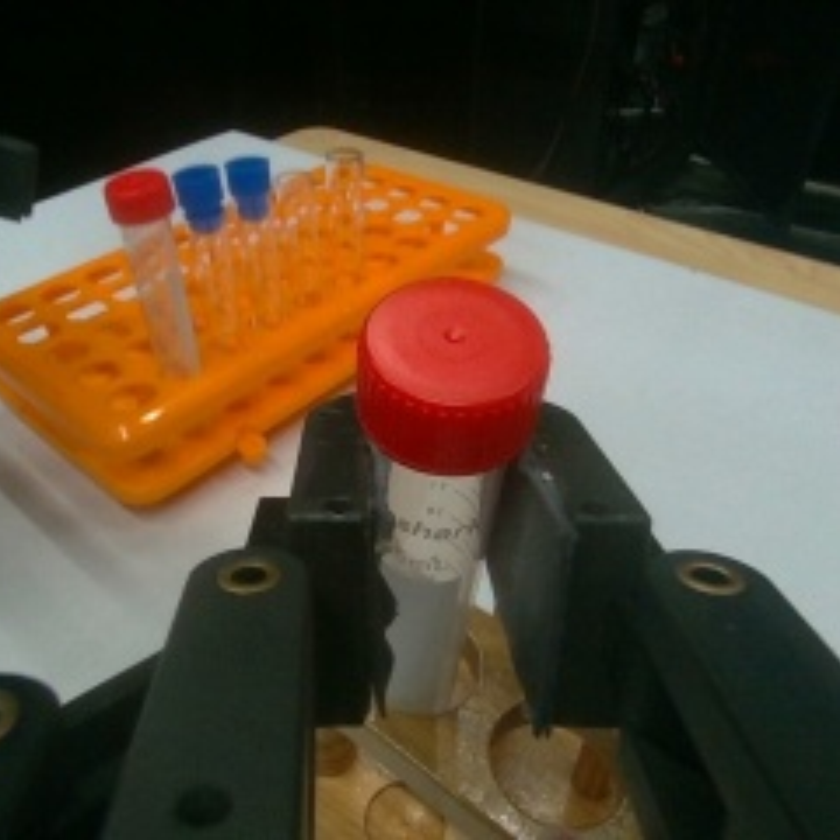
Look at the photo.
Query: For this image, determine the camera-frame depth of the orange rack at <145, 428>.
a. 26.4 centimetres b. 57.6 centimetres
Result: a.
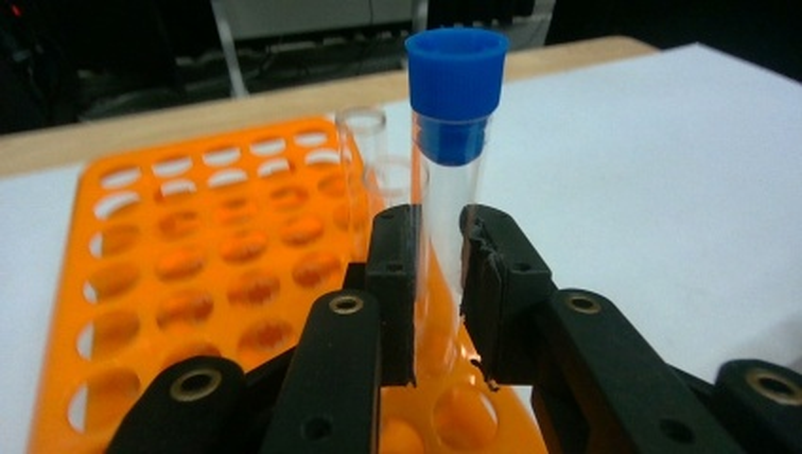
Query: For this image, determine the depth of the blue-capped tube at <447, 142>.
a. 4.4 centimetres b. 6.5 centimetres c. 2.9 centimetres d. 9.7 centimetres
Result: b.
